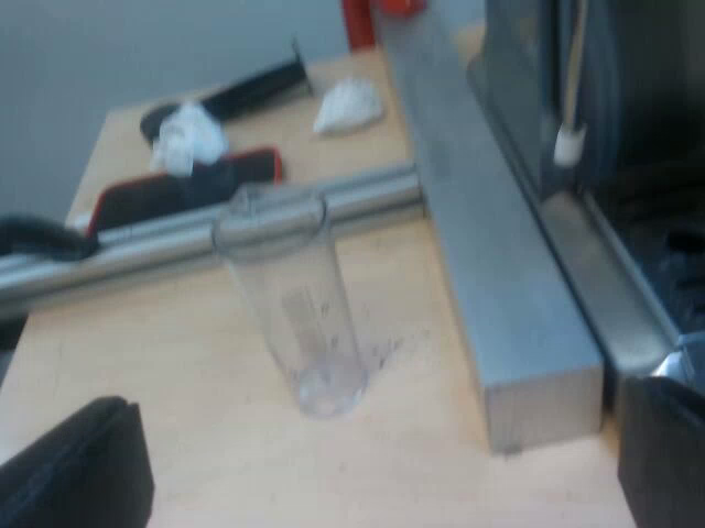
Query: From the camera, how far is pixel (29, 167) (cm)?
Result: I'd say 93 centimeters.
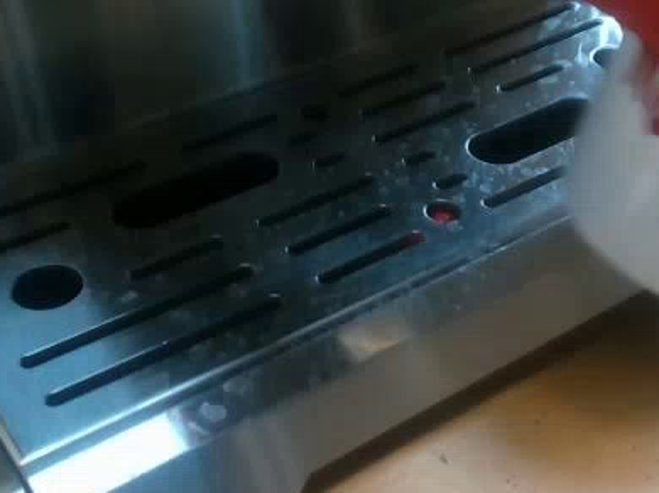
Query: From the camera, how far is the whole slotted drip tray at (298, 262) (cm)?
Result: I'd say 28 centimeters.
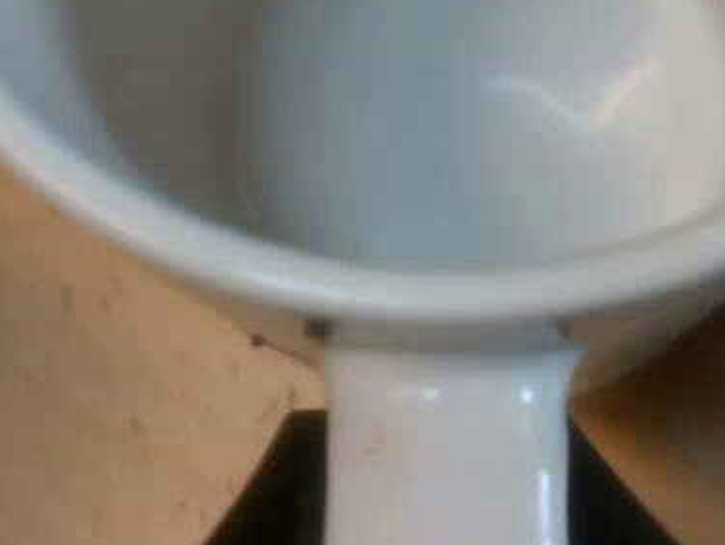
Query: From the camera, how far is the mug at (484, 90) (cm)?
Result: I'd say 15 centimeters.
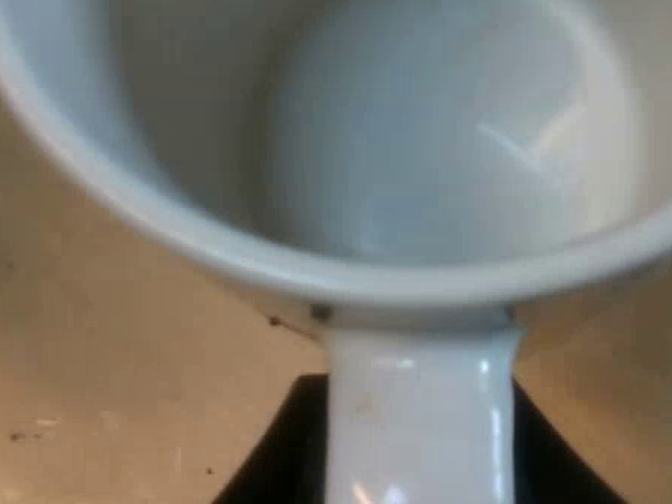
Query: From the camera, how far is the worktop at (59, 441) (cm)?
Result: I'd say 29 centimeters.
